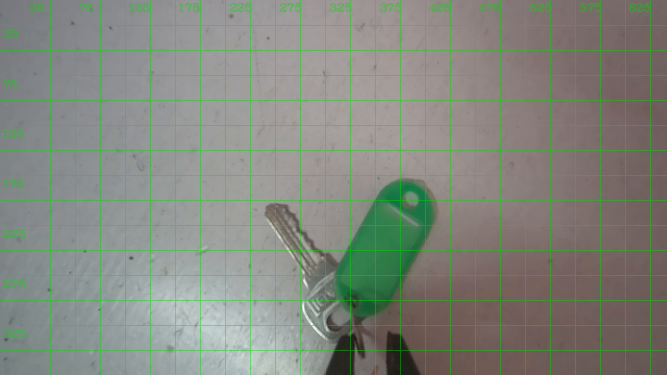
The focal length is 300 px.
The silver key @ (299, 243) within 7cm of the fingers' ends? yes
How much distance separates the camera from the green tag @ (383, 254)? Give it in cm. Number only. 10.7
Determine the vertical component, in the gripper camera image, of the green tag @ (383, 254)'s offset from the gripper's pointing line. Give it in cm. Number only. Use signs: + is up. 1.9
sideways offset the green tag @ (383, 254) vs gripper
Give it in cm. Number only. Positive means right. 0.5
